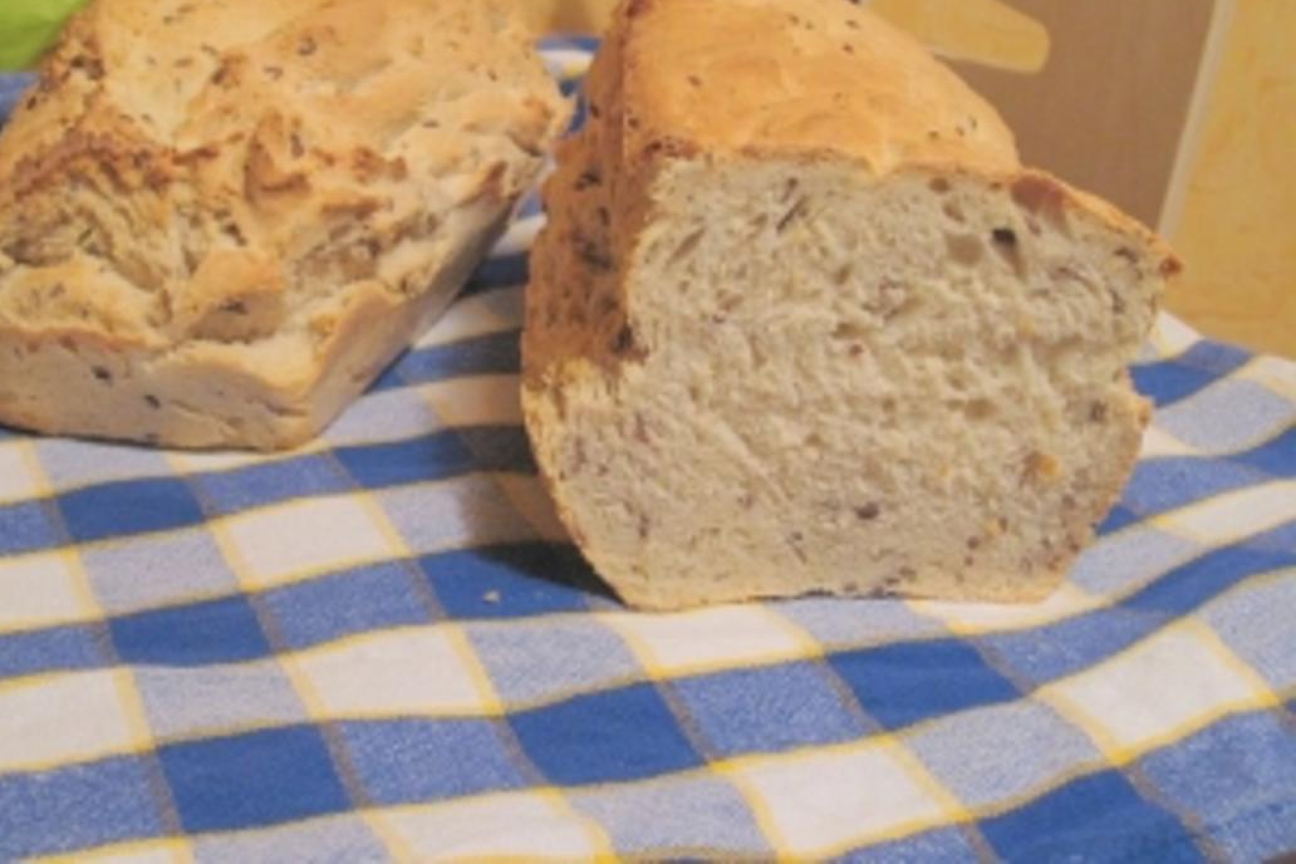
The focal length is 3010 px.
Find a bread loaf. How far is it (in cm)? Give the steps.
Position in the image: (821, 312)
Edge pixels: (595, 63), (1056, 578)
Apparent span = √((1056 − 595)² + (578 − 63)²) = 691 px
Actual span ≈ 14.2 cm
Depth = focal length × actual span / apparent span = 3010 × 14.2 / 691 = 61.9 cm
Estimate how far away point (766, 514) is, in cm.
62.0
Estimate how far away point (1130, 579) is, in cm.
62.9
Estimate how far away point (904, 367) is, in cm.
61.2
